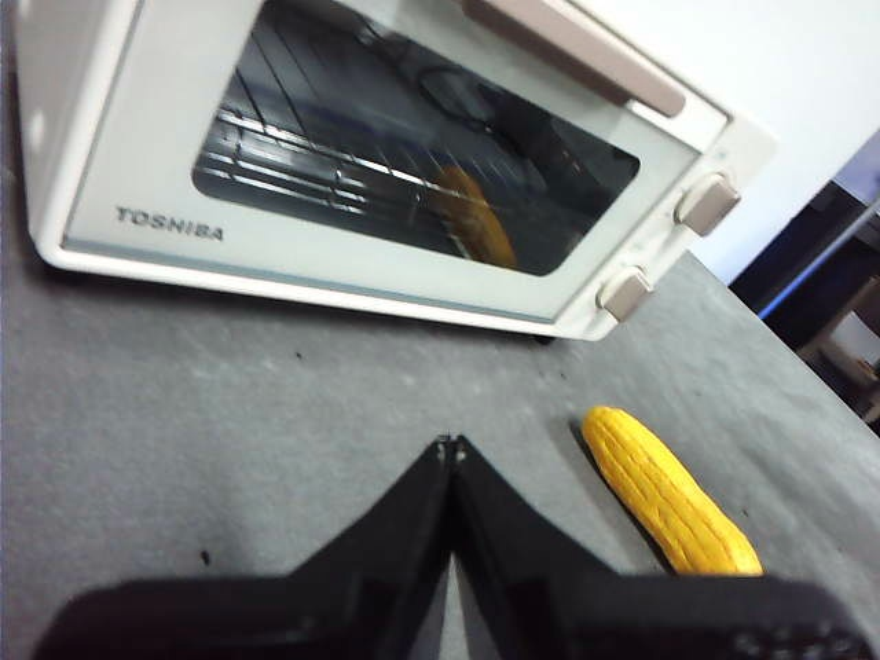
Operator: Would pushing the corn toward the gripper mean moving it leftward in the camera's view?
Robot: yes
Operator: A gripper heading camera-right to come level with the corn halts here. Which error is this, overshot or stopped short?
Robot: stopped short
